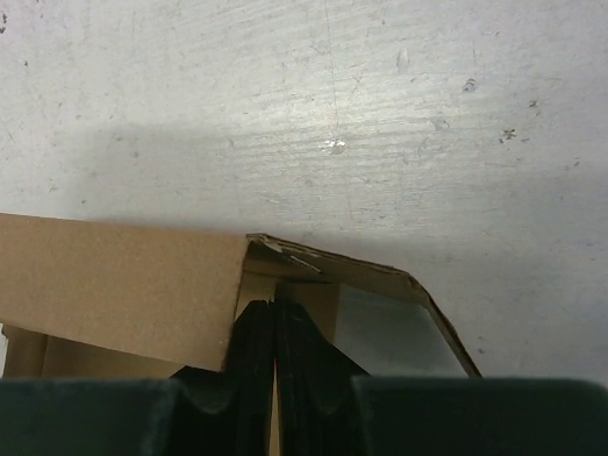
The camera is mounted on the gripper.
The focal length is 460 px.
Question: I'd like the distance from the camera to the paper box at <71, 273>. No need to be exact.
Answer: 9 cm.

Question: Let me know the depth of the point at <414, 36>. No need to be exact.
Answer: 14 cm.

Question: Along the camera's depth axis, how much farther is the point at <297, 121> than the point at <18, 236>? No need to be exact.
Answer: 6 cm.

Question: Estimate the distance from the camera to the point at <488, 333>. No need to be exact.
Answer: 14 cm.

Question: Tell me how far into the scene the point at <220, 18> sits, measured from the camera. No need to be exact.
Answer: 16 cm.

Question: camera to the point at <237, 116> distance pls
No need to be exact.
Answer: 16 cm.

